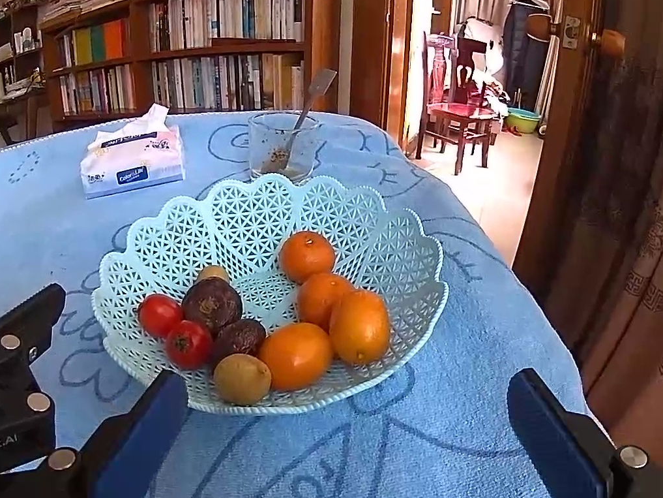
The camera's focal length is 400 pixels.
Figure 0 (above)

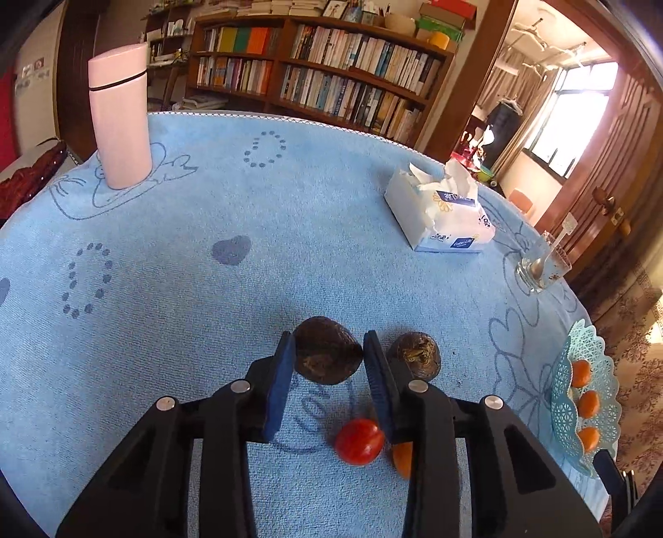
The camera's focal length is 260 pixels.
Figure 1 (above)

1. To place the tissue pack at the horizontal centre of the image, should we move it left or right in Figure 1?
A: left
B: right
A
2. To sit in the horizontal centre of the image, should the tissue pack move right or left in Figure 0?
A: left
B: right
B
